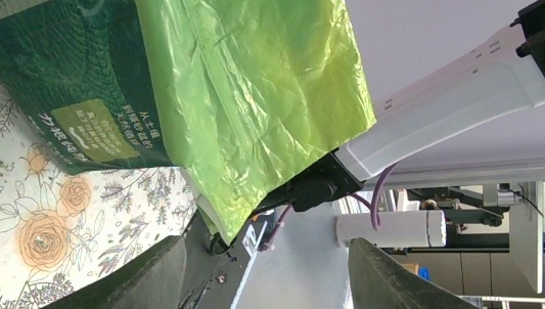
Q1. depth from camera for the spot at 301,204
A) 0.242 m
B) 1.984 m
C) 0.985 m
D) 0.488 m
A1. D

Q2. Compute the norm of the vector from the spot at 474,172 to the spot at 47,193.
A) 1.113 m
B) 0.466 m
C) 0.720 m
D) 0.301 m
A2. C

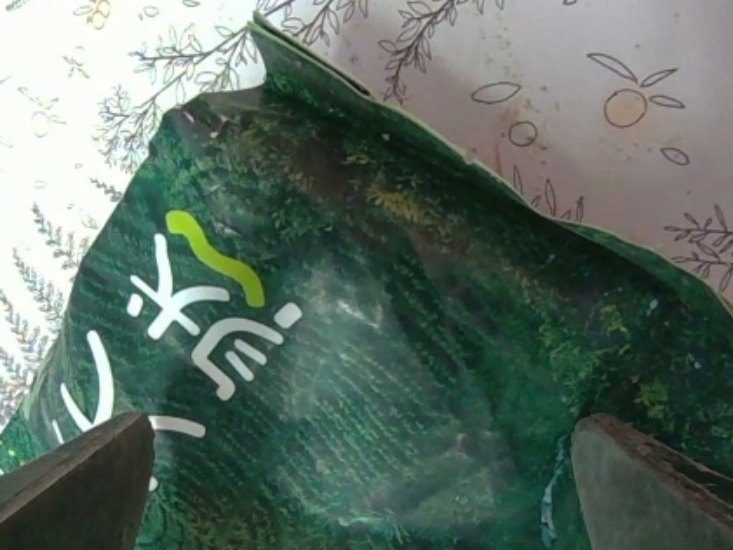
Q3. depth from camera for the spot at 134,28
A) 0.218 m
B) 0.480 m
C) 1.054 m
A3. A

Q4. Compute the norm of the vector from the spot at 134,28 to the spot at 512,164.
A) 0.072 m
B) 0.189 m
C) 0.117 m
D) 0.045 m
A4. C

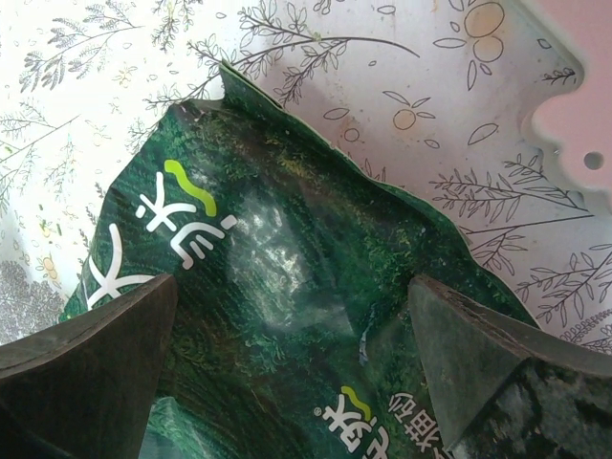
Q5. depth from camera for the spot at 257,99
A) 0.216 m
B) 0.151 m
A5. B

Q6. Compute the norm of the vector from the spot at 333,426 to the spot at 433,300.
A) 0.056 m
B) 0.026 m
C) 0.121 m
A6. A

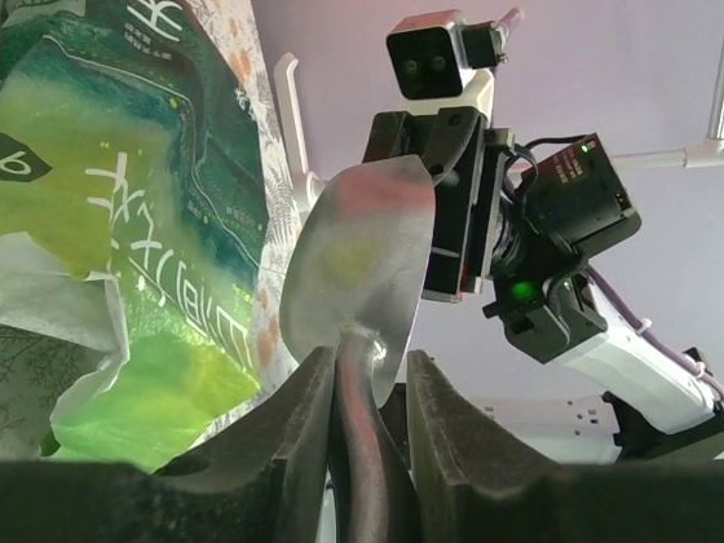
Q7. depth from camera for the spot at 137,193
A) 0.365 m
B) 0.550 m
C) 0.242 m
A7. C

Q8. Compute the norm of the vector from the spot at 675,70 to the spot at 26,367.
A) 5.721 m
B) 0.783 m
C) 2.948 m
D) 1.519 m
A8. B

